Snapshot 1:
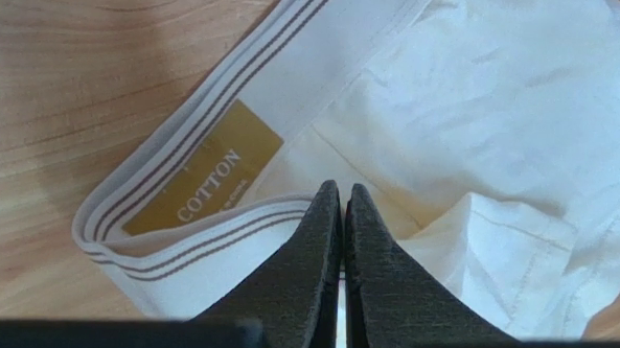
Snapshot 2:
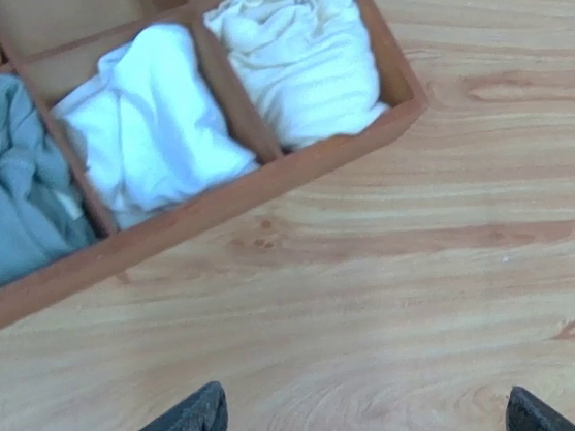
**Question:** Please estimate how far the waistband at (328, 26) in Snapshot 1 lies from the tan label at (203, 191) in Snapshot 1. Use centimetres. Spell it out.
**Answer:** Seven centimetres

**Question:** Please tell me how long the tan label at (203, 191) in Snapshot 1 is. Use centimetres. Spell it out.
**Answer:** Five centimetres

